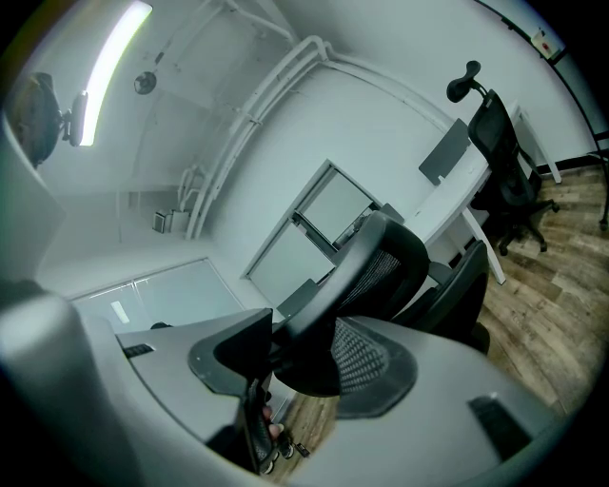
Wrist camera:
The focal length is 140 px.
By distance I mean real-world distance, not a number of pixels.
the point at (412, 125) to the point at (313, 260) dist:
191 centimetres
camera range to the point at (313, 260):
184 centimetres
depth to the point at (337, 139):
135 centimetres
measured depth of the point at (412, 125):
102 centimetres
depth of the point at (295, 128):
151 centimetres
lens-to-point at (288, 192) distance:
167 centimetres
